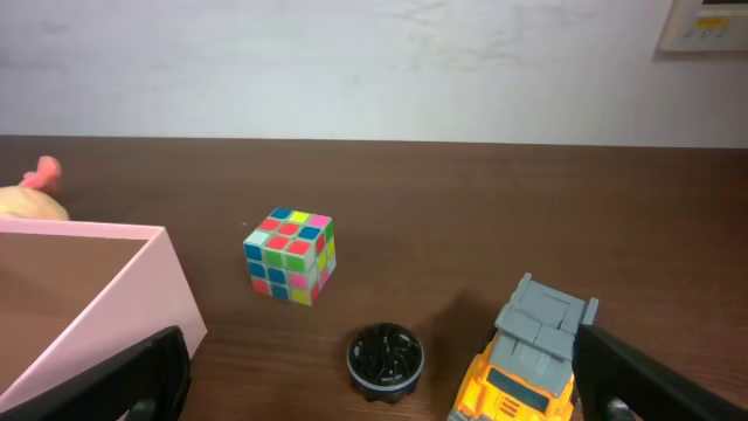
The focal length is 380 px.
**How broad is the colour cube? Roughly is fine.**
about 83mm

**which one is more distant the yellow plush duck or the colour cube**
the yellow plush duck

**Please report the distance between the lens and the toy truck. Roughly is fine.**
about 197mm

